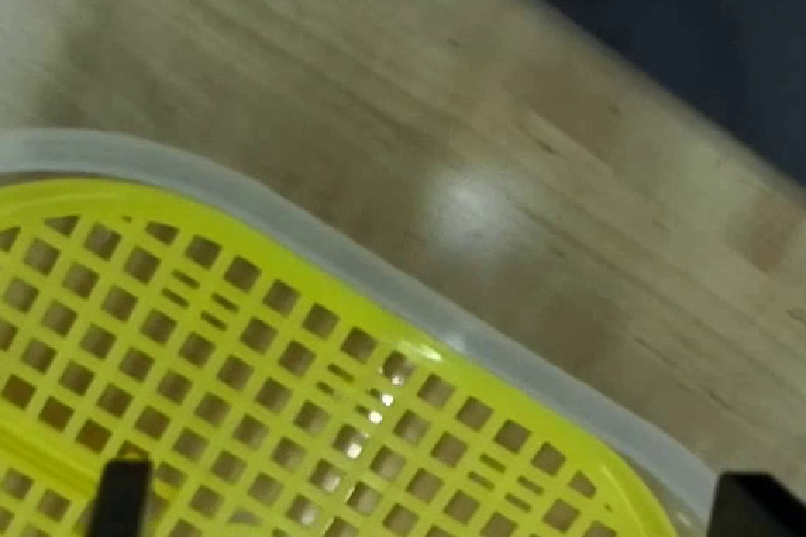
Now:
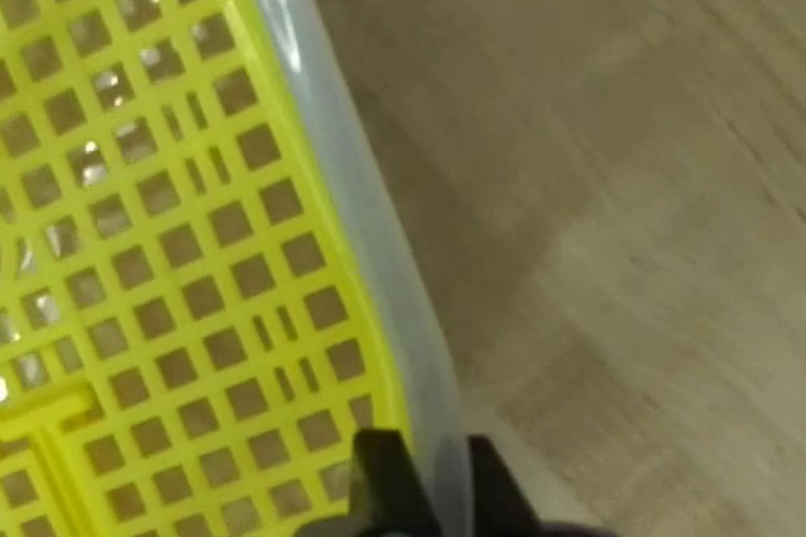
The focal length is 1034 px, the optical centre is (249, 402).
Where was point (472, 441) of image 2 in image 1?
on the gripper
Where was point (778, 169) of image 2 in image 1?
[686, 366]
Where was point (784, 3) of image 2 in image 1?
[658, 243]
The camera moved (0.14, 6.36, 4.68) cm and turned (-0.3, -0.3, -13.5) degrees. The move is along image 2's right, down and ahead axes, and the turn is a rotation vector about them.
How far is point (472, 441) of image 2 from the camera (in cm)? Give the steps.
Same point in image 1: it moves with the camera, so can't triangulate
Depth ≈ 16.6 cm
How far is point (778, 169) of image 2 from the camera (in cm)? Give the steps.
Same point in image 1: (686, 366)
Lens distortion: small
With the camera's turn undone = (686, 366) rotated by (0.3, 0.3, 13.5) degrees = (689, 464)
Disparity in y = 464 - 169 = 295 px
Pixels from centre = 464 - 402 = 62 px
Depth = (focal length × move down - pixels from centre × move ahead) / disparity = (1034 × 6.36 - 62 × 4.68) / 295 = (6576.24 - 290.16) / 295 = 6286.08 / 295 = 21.3 cm
